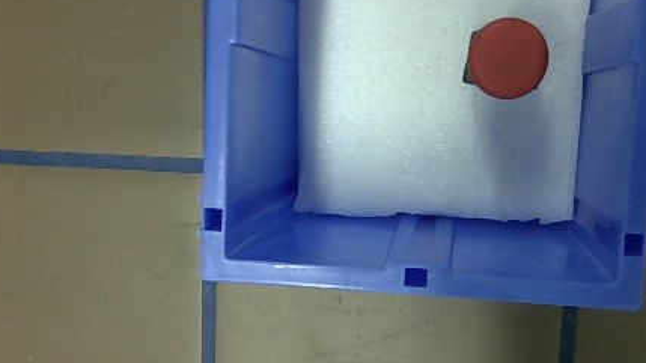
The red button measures 37 mm across.
